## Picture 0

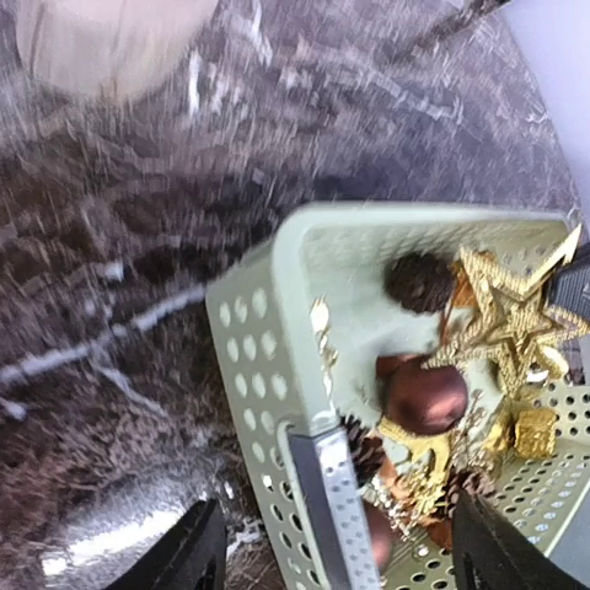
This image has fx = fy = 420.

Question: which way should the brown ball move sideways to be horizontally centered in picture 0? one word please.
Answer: left

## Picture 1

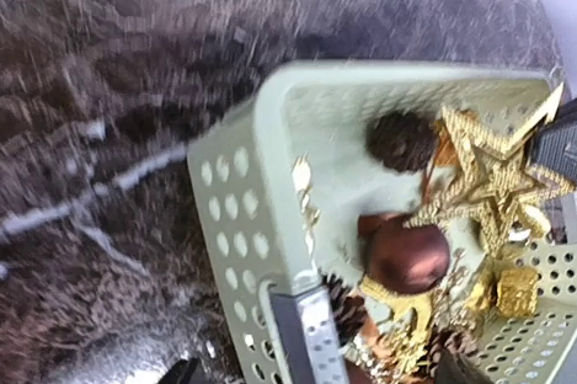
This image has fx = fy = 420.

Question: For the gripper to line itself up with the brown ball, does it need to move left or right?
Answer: right

